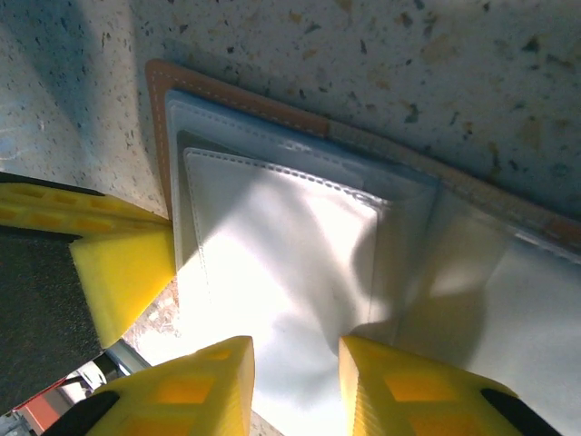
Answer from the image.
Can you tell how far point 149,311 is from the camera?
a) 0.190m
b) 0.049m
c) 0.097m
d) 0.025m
a)
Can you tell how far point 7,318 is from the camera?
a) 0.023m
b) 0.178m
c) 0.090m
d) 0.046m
c)
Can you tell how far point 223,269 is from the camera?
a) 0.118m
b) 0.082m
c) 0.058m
a)
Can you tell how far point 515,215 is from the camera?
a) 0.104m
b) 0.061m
b)
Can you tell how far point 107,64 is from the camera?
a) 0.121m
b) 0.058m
a)
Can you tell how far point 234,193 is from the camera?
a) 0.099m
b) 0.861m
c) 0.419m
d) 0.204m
a)
